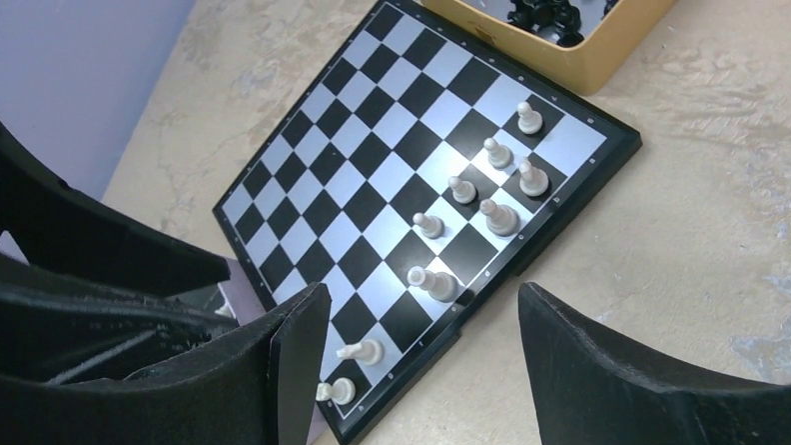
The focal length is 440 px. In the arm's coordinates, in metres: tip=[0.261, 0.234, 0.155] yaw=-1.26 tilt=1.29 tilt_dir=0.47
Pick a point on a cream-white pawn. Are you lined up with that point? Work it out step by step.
Cream-white pawn: at (532, 175)
Where the gripper would land if lowered straight down: (541, 342)
Gap right in the image ~ 0.015 m (measured parallel to the ground, though from here the point appears left of the landing spot)
Gap up in the image ~ 0.091 m
Image right, in the arm's axes = (cos(yaw), sin(yaw)) = (cos(-1.26), sin(-1.26)) = (0.306, -0.952)
Image up, in the arm's axes = (-sin(yaw), cos(yaw)) = (0.952, 0.306)
Move = gap right * image right + gap up * image up = 0.015 * (0.306, -0.952) + 0.091 * (0.952, 0.306) = (0.091, 0.014) m
Target = tip + move = (0.261, 0.234) + (0.091, 0.014) = (0.352, 0.248) m
Distance to move = sqrt(0.091**2 + 0.014**2) = 0.092 m
Lined up (within 0.02 m)? 0.092 >= 0.02, so no
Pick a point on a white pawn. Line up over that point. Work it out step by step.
White pawn: at (438, 284)
Where the gripper would land if lowered straight down: (541, 342)
Gap right in the image ~ -0.054 m
Gap up in the image ~ 0.036 m
Image right, in the arm's axes = (cos(yaw), sin(yaw)) = (cos(-1.26), sin(-1.26)) = (0.306, -0.952)
Image up, in the arm's axes = (-sin(yaw), cos(yaw)) = (0.952, 0.306)
Move = gap right * image right + gap up * image up = -0.054 * (0.306, -0.952) + 0.036 * (0.952, 0.306) = (0.018, 0.062) m
Target = tip + move = (0.261, 0.234) + (0.018, 0.062) = (0.279, 0.296) m
Distance to move = sqrt(0.018**2 + 0.062**2) = 0.065 m
Lined up before moving (within 0.02 m)? 0.065 >= 0.02, so no
